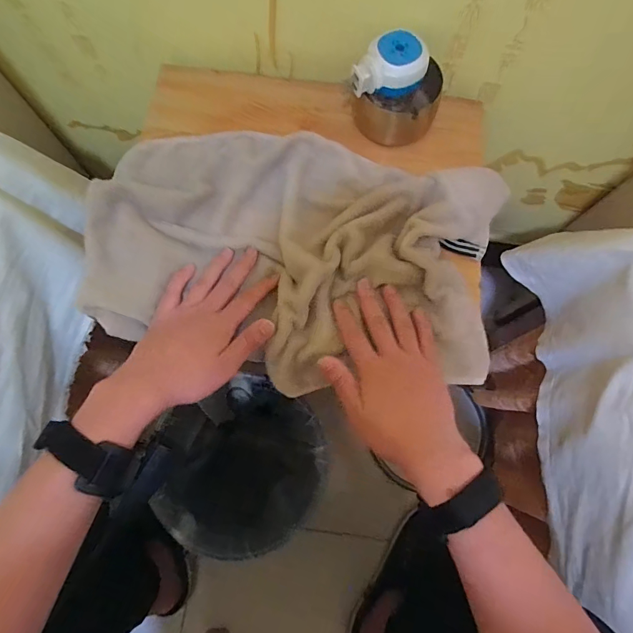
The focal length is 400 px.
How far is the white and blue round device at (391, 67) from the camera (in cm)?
40.2
